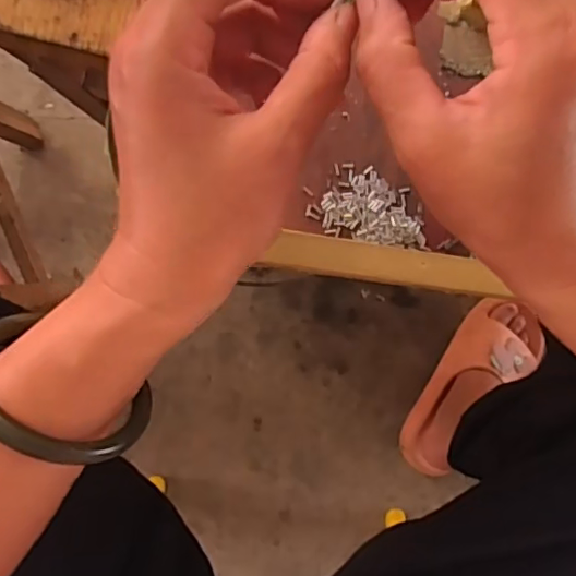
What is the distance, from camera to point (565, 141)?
0.600 feet

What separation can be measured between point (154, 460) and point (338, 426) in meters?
0.249

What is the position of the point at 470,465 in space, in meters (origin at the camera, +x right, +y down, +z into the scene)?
(0.192, 0.185, 0.647)

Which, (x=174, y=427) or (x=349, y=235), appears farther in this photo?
(x=174, y=427)

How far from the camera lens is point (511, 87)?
177 mm

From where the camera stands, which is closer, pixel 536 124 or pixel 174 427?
pixel 536 124

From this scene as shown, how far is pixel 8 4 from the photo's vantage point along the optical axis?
0.335m

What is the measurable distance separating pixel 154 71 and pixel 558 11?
0.387ft

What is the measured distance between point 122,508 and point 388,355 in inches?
18.99

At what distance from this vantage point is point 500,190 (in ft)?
0.632

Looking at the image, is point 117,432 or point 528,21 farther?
point 117,432

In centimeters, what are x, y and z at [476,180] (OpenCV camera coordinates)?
(6.0, -3.4, 19.4)

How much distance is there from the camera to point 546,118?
0.178m

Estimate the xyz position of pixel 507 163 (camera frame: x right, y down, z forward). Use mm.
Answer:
(68, -39, 187)

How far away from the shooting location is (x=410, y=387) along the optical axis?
2.739ft

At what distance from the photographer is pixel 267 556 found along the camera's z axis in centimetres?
84.7

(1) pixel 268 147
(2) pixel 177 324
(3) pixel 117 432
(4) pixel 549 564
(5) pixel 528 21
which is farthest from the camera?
(4) pixel 549 564

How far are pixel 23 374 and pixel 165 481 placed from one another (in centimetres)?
66.2

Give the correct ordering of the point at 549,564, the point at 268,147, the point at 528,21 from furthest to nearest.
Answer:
the point at 549,564, the point at 268,147, the point at 528,21

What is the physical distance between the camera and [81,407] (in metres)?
0.224

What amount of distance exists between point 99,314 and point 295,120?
93mm

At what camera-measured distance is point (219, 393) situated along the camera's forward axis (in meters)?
0.831
